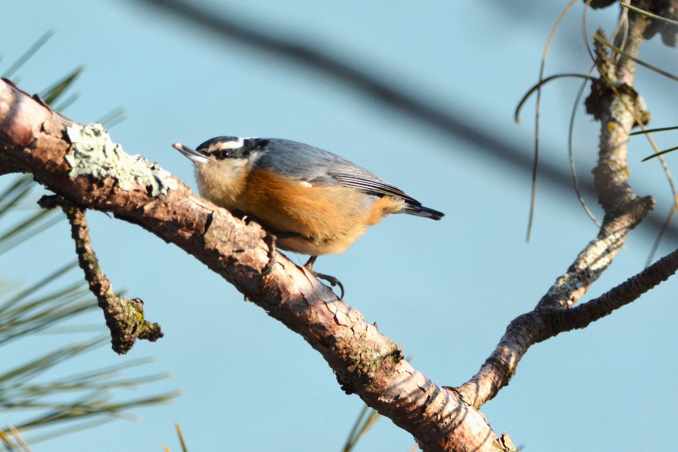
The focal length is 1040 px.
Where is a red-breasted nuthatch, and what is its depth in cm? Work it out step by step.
Pixel: (296, 191)
Edges: (174, 146), (440, 217)
Apparent span = √((440 - 174)² + (217 - 146)²) = 275 px
Physical span ≈ 12.0 cm
Depth = focal length × physical span / apparent span = 1040 × 12.0 / 275 = 45.4 cm
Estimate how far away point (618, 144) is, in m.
0.463
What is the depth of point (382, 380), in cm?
36.9
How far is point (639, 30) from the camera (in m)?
0.493
